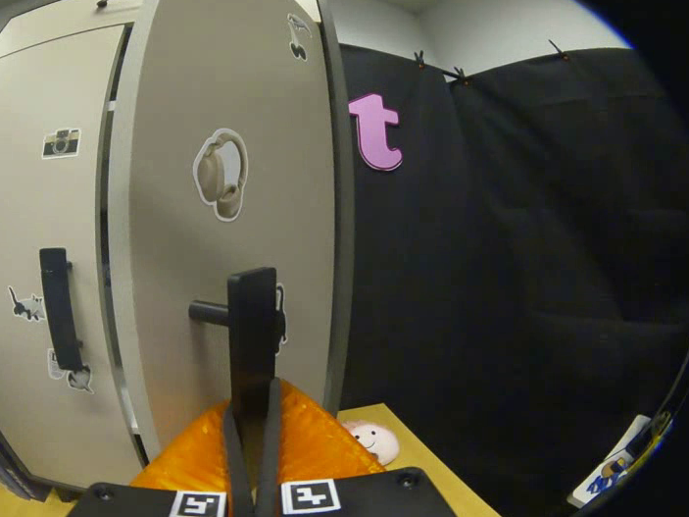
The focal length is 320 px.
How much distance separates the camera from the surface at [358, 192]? Its depth is about 0.417 m.
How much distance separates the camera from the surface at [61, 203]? Its depth is about 0.099 m.
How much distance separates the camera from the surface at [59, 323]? Its depth is about 0.091 m.
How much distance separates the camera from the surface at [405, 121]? Its depth is about 0.448 m.
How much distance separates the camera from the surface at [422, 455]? Its depth is about 0.308 m.
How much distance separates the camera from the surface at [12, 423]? Its depth is about 0.086 m.
